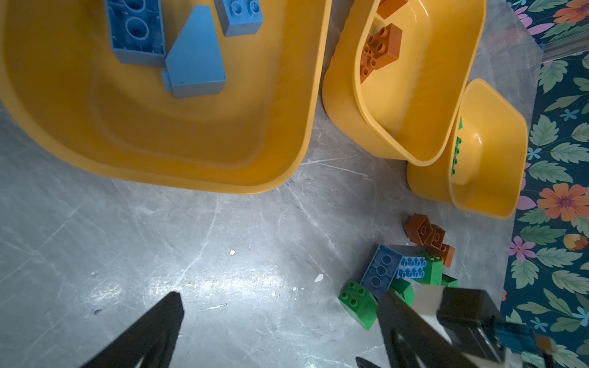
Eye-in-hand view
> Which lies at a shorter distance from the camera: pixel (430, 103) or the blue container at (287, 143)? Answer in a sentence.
The blue container at (287, 143) is closest.
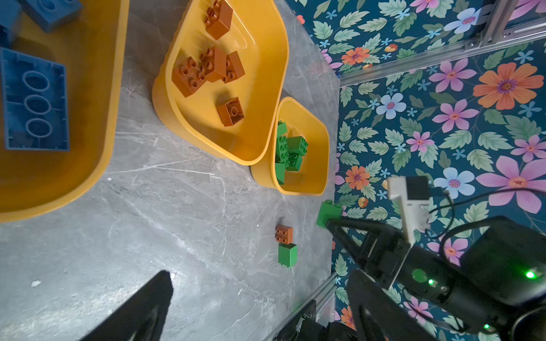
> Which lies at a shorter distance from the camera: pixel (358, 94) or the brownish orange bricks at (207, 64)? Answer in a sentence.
The brownish orange bricks at (207, 64) is closest.
